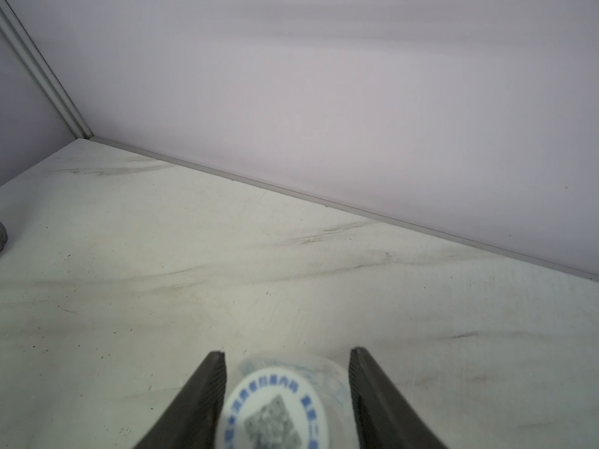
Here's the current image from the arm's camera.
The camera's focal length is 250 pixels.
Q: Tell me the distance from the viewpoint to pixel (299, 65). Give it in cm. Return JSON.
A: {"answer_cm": 29.3}
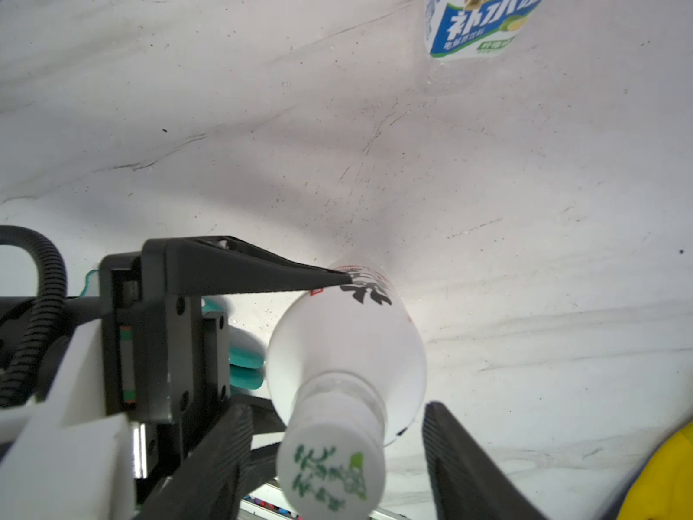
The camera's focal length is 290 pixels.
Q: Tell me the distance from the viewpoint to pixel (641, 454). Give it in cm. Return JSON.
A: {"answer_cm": 31.1}
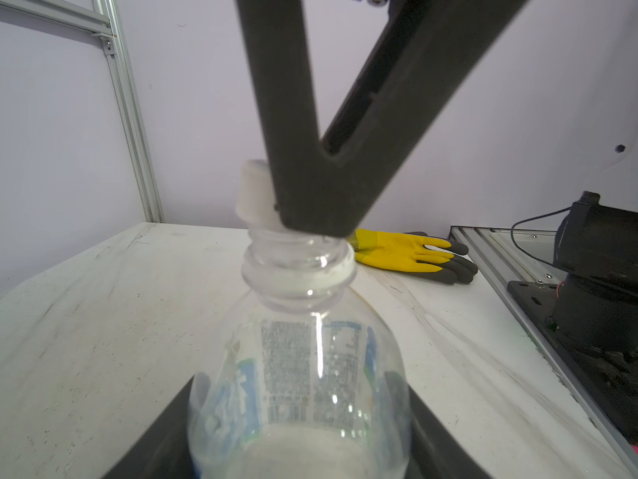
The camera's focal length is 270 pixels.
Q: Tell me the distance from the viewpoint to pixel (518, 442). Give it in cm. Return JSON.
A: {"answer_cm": 22.0}
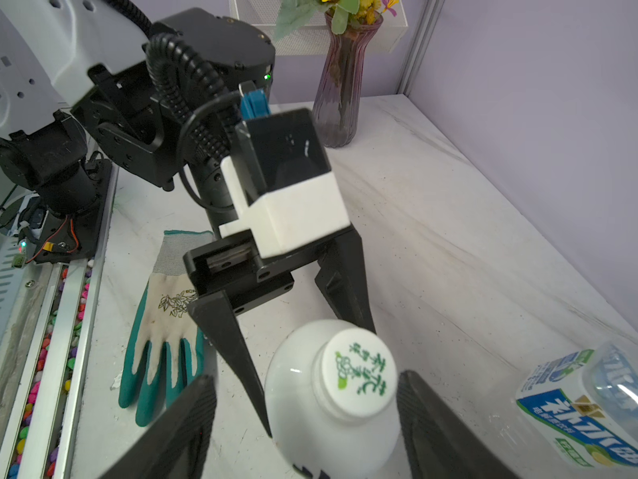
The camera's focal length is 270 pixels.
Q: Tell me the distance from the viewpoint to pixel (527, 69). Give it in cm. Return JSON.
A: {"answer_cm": 50.2}
